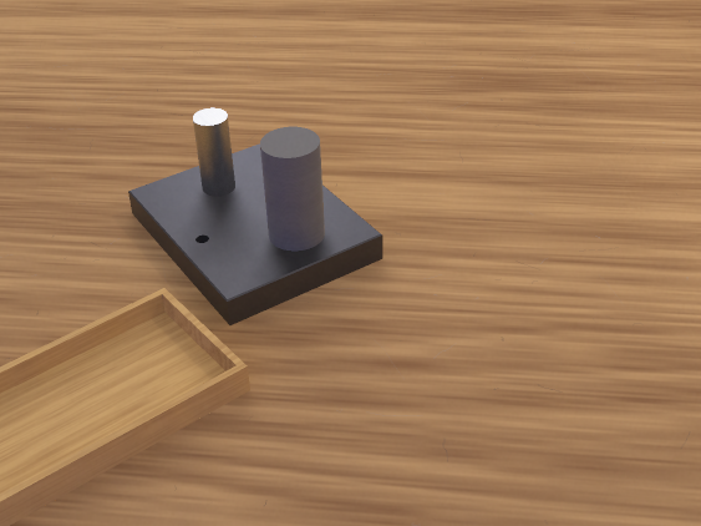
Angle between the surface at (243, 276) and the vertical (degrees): 90
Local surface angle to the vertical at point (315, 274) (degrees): 0
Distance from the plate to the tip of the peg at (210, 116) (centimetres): 3
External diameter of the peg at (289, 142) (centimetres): 2
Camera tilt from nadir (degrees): 52
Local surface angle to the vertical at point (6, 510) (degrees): 0
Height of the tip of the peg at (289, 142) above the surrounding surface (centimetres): 4
